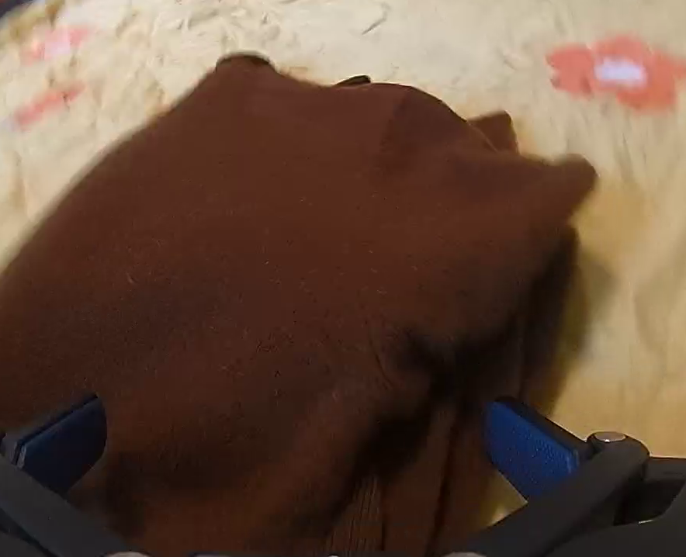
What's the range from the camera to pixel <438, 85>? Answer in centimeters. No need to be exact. 33 cm.
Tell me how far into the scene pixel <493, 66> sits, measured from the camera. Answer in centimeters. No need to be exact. 34 cm.
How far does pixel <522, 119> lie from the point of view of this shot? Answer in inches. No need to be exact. 11 in.
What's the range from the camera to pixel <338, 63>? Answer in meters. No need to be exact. 0.38 m.
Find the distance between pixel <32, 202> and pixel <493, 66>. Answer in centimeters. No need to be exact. 30 cm.
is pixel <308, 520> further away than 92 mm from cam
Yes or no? Yes.
